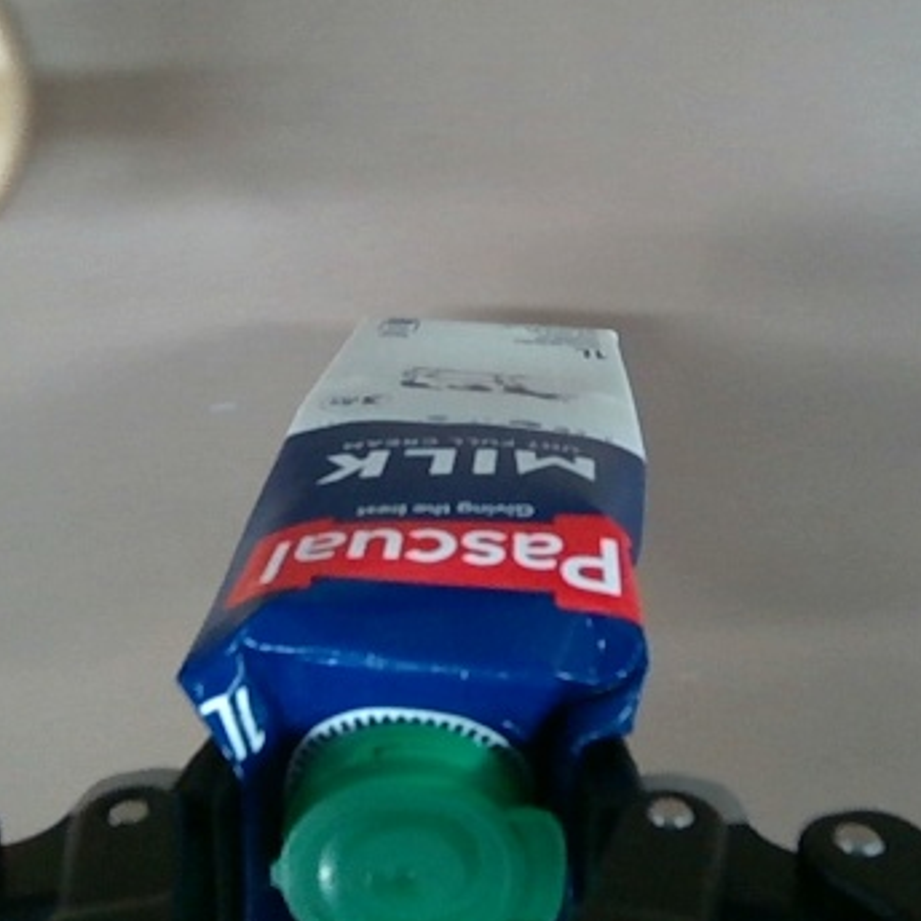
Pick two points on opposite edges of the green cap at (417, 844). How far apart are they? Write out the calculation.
Physical size ~ 3.4 cm
Opposite edges: (282, 844), (563, 844)
Apparent size = 563 - 282 = 281 px
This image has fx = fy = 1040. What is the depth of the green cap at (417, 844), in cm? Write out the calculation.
Depth = focal length * physical size / apparent size = 1040 * 3.4 / 281 = 12.6 cm
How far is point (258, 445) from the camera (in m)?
0.39
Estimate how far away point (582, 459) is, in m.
0.18
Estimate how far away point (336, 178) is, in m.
0.38
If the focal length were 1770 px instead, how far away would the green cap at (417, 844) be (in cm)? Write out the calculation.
Depth = focal length * physical size / apparent size = 1770 * 3.4 / 281 = 21.4 cm
